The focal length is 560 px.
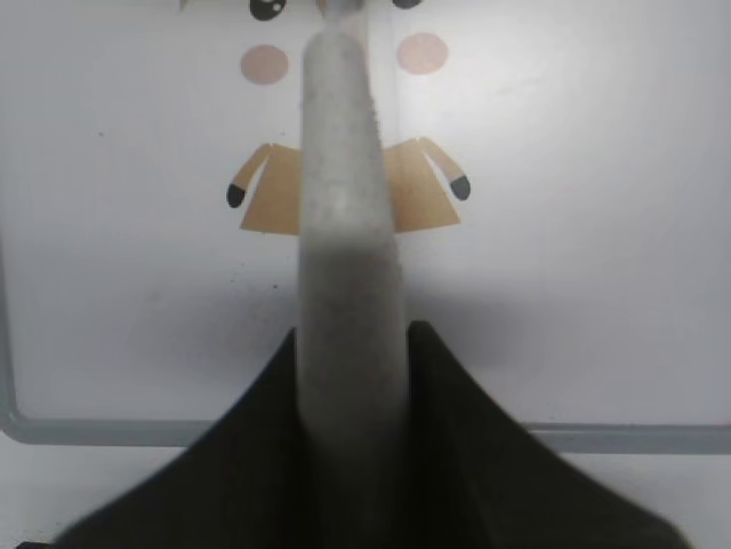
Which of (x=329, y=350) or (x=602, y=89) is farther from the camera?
(x=602, y=89)

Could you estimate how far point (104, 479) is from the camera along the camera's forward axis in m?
0.181

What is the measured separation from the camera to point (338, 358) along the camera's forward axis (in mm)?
89

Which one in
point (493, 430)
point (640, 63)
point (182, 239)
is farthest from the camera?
point (182, 239)

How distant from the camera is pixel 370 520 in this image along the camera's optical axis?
84 mm

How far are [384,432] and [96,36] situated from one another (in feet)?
0.460

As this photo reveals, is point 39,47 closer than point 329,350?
No

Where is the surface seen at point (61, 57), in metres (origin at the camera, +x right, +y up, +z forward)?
(-0.088, 0.056, 0.163)

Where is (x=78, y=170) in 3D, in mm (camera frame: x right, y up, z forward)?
(-85, 24, 166)

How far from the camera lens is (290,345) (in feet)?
0.348

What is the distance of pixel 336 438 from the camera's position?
8.5 cm

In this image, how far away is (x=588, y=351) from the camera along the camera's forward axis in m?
0.148

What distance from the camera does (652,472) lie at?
0.155 metres

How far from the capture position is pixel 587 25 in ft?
0.457

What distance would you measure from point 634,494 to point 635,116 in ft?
0.335

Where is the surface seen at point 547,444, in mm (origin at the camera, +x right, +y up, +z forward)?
(49, -52, 153)

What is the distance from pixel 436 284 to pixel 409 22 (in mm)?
69

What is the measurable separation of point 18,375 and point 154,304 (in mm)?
52

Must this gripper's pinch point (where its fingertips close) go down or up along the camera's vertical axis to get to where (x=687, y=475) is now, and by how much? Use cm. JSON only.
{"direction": "down", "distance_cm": 3.5}

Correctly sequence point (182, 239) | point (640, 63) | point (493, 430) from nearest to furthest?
point (493, 430), point (640, 63), point (182, 239)

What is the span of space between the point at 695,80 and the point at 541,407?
0.298ft

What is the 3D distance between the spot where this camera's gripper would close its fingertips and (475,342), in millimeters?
44

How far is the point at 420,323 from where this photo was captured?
117mm

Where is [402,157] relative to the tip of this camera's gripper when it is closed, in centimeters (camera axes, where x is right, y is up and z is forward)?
(1.0, 5.1, 2.9)

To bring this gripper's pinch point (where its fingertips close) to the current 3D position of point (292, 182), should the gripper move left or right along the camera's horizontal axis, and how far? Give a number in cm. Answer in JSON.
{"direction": "left", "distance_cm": 2.0}

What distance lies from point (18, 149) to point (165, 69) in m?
0.052
